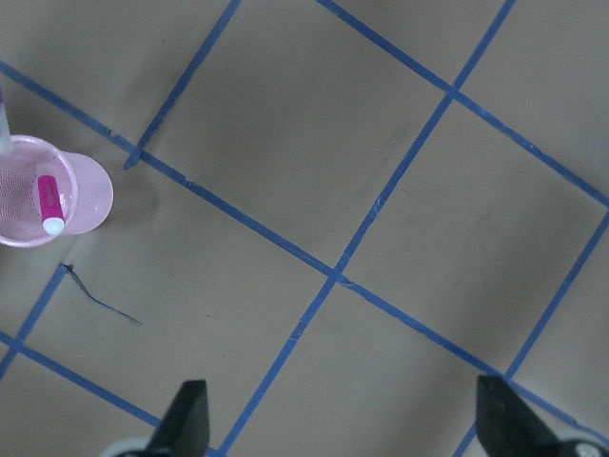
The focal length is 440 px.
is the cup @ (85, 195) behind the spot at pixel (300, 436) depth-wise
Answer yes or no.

No

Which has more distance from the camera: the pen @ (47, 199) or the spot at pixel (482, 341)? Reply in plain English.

Between the spot at pixel (482, 341) and the pen @ (47, 199), the object deeper in the scene is the spot at pixel (482, 341).

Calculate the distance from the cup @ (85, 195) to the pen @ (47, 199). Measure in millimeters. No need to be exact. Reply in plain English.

The Euclidean distance from the cup @ (85, 195) to the pen @ (47, 199) measures 29 millimeters.

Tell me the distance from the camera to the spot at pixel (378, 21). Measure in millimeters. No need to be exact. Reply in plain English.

Along the camera's viewing axis, the spot at pixel (378, 21) is 472 millimeters out.

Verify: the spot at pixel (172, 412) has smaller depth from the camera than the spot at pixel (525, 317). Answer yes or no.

Yes

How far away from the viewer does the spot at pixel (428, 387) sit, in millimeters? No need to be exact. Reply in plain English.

The estimated depth of the spot at pixel (428, 387) from the camera is 508 millimeters.

